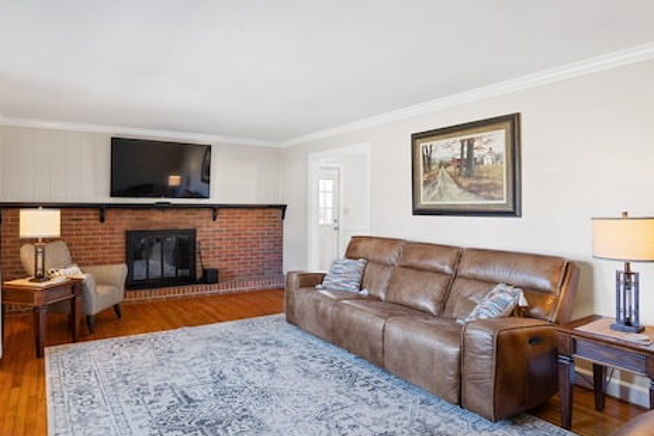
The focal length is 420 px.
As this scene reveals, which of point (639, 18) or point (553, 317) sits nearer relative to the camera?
point (639, 18)

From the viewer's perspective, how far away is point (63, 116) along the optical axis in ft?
15.3

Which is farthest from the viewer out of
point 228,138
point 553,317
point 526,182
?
point 228,138

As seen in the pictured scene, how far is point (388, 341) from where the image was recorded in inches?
129

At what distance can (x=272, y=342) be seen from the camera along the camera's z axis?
4000 mm

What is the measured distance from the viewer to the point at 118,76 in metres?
3.27

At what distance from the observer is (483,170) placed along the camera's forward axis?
3981 millimetres

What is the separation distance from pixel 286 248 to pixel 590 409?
4.67 meters

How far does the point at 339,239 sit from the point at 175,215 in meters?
3.02

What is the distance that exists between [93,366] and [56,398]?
56 centimetres

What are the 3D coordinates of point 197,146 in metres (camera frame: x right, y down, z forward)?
(-1.94, -1.06, 6.04)

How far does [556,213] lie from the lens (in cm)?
352

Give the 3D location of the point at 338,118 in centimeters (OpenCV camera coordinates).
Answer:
(12, -121, 509)

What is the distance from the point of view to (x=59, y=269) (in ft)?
13.5

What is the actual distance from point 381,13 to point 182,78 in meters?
1.83

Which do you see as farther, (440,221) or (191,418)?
(440,221)

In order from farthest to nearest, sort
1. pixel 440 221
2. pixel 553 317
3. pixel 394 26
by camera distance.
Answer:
pixel 440 221
pixel 553 317
pixel 394 26

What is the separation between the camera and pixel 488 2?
2.25 m

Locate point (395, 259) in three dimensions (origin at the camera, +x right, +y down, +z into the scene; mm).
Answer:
(663, 405, 4328)

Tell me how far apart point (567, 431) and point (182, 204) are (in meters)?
4.98

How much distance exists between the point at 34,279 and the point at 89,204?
177 cm

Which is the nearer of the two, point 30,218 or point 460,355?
point 460,355

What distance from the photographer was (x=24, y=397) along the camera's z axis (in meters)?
2.71
